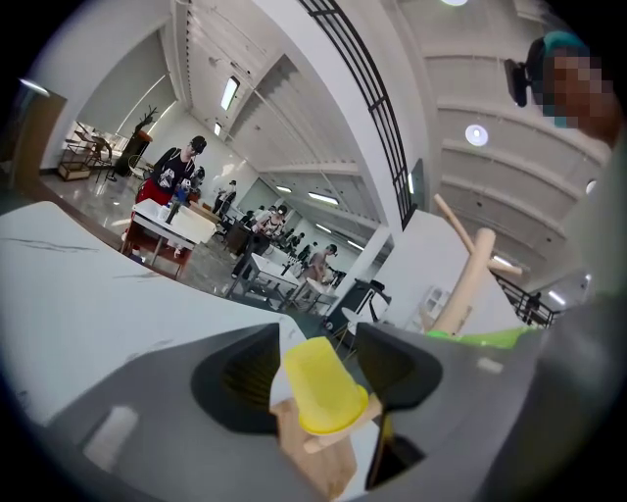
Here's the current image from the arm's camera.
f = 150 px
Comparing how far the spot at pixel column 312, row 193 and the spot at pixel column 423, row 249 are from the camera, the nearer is the spot at pixel column 423, row 249.
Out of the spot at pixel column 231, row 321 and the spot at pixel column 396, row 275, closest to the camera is the spot at pixel column 231, row 321.
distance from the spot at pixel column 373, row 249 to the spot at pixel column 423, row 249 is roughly 1.4m
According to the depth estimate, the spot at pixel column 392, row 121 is 2.0m from the camera.
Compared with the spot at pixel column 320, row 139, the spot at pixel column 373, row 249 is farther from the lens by 0.8m.
